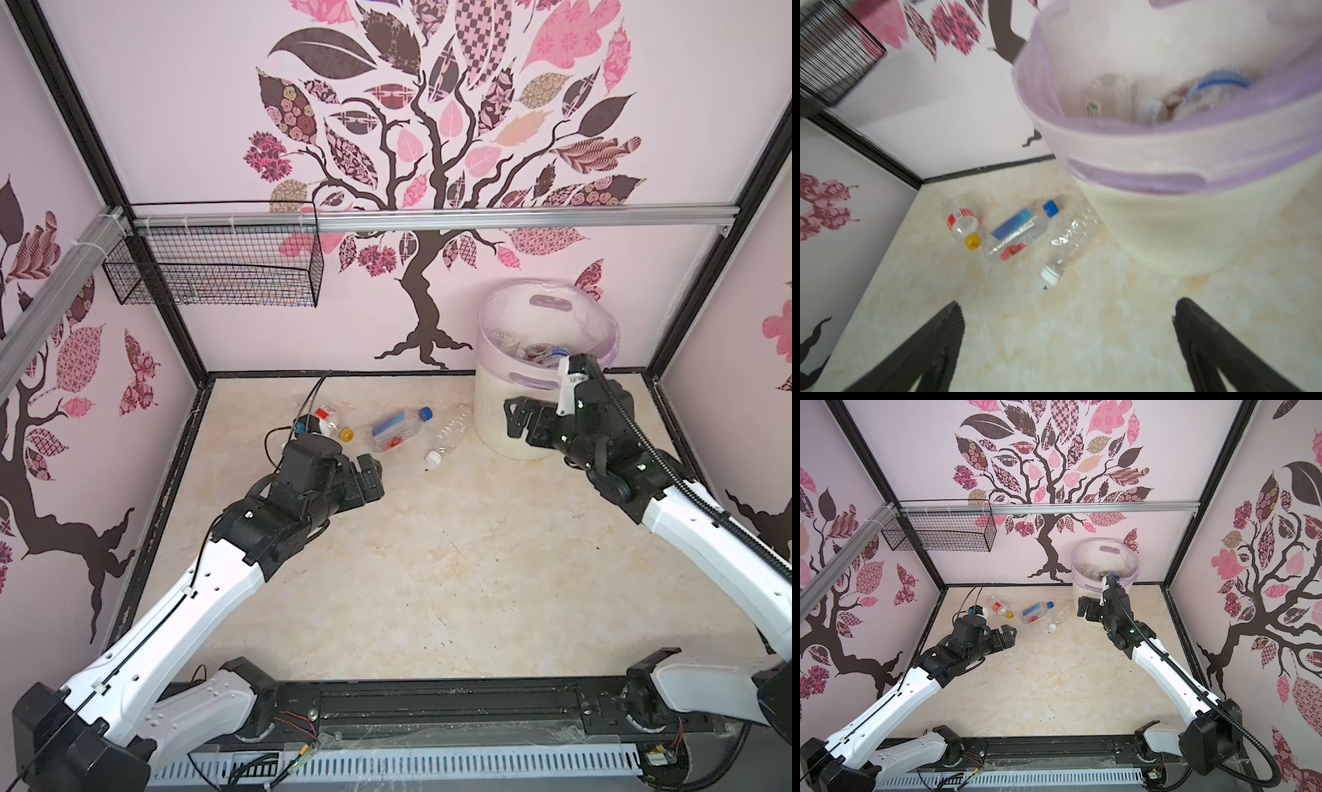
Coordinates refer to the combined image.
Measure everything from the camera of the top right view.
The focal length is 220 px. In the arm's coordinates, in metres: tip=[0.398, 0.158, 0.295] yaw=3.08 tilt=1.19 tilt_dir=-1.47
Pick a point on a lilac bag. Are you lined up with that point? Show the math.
Lilac bag: at (1188, 170)
Where the gripper would land if lowered straight down: (1149, 363)
Offset right in the image ≈ 0.065 m
Offset up in the image ≈ 0.059 m
Image right, in the arm's axes = (cos(yaw), sin(yaw)) = (cos(3.08), sin(3.08)) = (-0.998, 0.062)
Image up, in the arm's axes = (-sin(yaw), cos(yaw)) = (-0.062, -0.998)
Move = offset right × image right + offset up × image up = 0.065 × (-0.998, 0.062) + 0.059 × (-0.062, -0.998) = (-0.069, -0.055) m
New position = tip + move = (0.398, 0.158) + (-0.069, -0.055) = (0.329, 0.103) m
Distance to move = √((-0.069)² + (-0.055)²) = 0.088 m
Lined up (within 0.02 m)? 0.088 ≥ 0.02, so no
